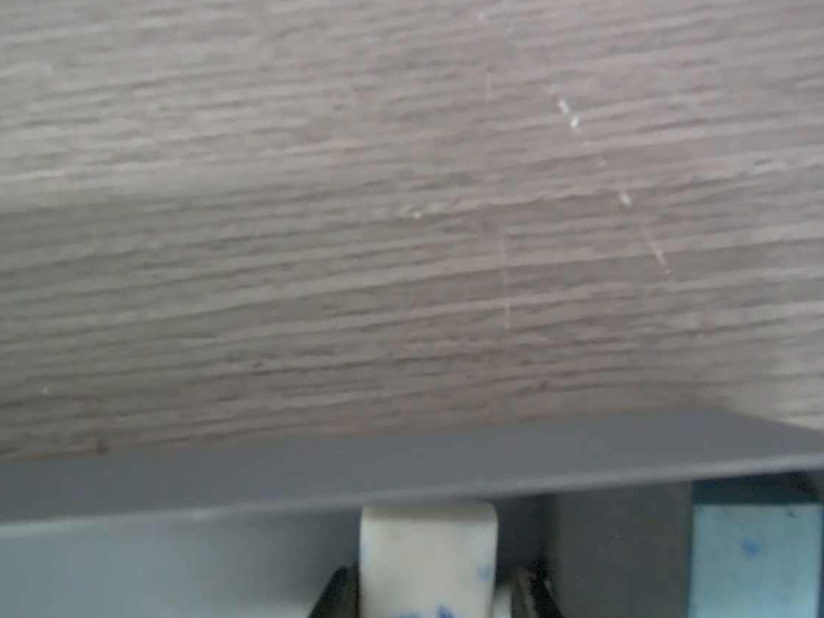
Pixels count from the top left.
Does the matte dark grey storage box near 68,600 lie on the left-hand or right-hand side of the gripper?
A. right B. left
B. left
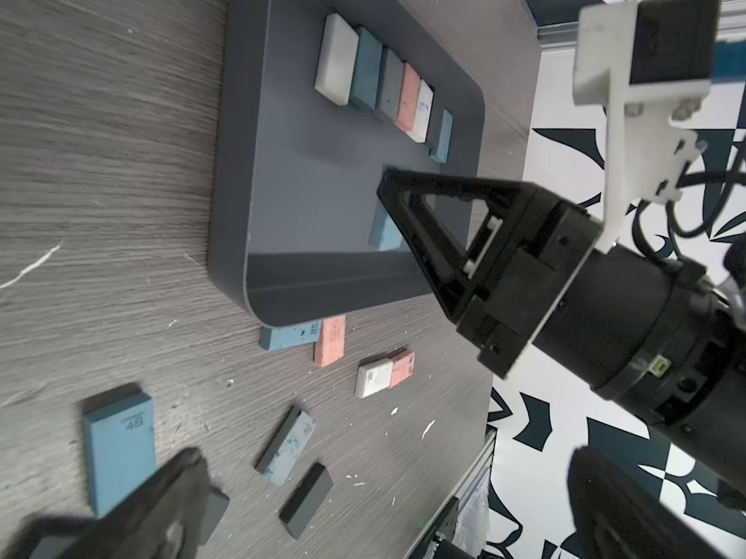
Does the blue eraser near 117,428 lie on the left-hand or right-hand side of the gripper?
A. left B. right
A. left
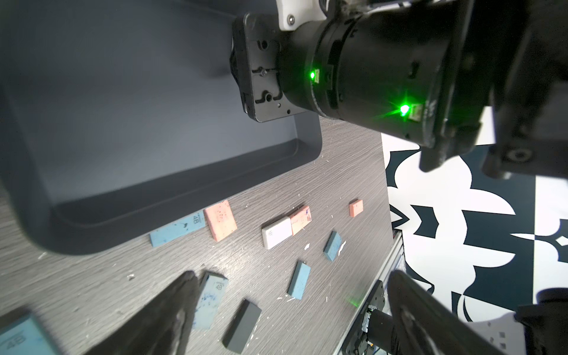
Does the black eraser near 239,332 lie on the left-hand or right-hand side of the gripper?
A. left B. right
A. left
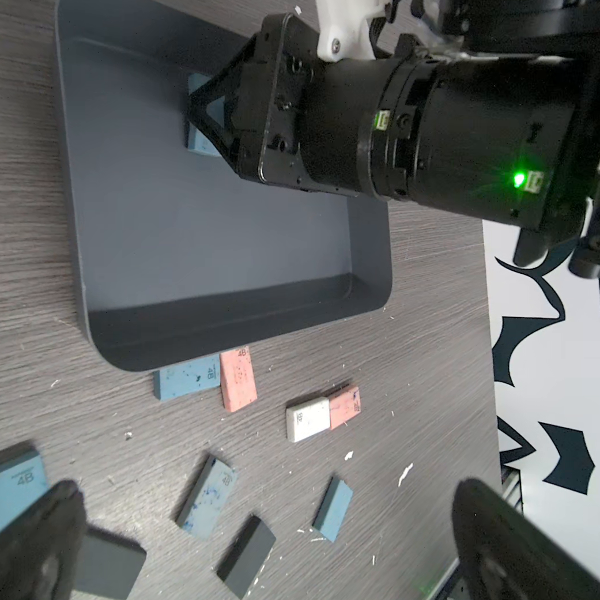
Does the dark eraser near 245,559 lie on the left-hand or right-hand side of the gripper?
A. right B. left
B. left
